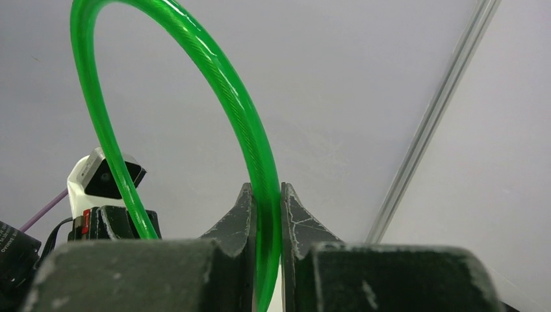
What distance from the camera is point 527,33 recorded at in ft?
1.893

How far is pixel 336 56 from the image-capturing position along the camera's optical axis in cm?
59.0

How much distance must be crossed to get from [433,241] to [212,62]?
0.794m

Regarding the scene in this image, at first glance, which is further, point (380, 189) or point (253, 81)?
point (380, 189)

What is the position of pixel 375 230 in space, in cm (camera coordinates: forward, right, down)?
(86.9, 31.4, 22.8)

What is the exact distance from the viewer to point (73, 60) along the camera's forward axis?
0.461 meters

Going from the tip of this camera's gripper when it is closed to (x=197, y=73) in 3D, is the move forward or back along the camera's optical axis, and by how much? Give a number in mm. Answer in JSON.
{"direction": "forward", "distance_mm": 375}

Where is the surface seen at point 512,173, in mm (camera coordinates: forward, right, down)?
(574, 492, 35)

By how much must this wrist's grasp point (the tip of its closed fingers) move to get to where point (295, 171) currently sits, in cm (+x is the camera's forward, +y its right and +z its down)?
(54.3, 5.4, 1.8)

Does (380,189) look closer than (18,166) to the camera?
No

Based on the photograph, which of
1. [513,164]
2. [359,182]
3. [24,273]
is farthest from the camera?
[359,182]

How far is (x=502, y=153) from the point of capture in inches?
23.37

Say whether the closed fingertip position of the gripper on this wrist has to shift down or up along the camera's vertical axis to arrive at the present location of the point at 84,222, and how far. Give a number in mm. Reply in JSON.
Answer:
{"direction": "down", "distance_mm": 39}

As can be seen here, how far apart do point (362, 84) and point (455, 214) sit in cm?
38.8

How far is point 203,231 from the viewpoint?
0.694 m

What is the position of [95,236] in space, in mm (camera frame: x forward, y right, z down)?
(230, -148, 65)

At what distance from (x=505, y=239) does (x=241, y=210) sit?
0.698 m

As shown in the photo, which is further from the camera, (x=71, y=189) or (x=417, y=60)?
(x=417, y=60)

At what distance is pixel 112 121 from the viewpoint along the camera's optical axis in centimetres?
51.8

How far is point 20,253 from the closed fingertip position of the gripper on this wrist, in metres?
0.257

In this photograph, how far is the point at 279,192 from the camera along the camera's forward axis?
12.1 cm

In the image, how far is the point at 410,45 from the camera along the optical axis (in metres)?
0.630

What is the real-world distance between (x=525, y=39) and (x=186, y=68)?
27.21 inches

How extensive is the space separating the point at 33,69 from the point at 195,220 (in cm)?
41.9

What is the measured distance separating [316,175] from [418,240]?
336mm

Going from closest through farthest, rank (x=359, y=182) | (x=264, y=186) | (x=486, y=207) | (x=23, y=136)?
(x=264, y=186) → (x=23, y=136) → (x=486, y=207) → (x=359, y=182)

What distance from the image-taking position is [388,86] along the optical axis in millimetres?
660
